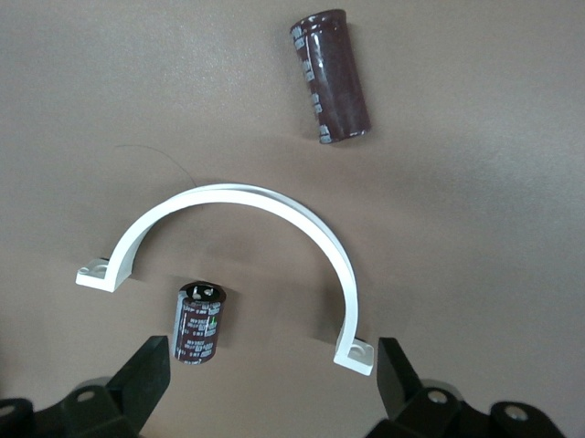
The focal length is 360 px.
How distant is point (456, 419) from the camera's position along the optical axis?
0.097m

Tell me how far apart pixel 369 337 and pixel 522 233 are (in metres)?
0.120

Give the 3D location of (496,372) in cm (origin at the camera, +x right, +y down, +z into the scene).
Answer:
(14.4, 10.7, 25.0)

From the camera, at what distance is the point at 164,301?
251mm

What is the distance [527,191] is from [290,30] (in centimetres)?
16.7

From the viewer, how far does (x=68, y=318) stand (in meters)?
0.260

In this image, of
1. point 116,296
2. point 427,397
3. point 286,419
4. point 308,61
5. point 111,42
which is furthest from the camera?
point 286,419

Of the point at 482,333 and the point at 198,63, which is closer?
the point at 198,63

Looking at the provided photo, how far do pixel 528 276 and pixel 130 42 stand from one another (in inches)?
11.20

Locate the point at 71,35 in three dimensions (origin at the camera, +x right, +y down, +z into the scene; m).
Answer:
(-0.129, -0.109, 0.203)

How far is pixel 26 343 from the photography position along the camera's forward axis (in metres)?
0.268

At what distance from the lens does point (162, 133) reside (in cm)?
21.6

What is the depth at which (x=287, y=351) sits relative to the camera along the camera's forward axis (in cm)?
25.6

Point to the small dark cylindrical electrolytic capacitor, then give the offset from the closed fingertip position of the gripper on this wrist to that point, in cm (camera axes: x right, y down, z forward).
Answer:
(199, 322), offset (-4.9, 0.0, 5.7)

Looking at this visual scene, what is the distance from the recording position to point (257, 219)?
22.8 cm

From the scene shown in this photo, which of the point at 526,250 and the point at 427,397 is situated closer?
the point at 427,397

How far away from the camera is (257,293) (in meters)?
0.244

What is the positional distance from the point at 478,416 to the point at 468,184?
14.6 cm
